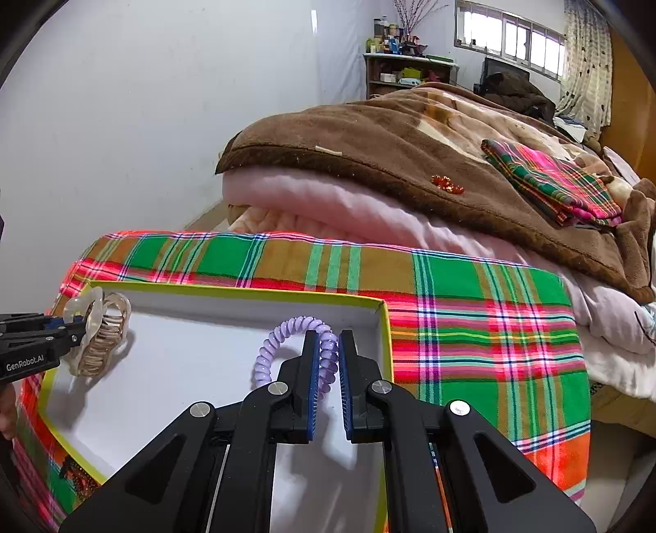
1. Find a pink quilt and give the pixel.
(348, 205)
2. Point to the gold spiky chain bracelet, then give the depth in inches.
not in this picture
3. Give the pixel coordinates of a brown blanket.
(390, 135)
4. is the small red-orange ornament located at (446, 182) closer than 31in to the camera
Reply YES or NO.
YES
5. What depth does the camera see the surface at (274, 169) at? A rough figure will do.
approx. 13in
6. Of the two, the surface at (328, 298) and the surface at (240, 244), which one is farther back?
the surface at (240, 244)
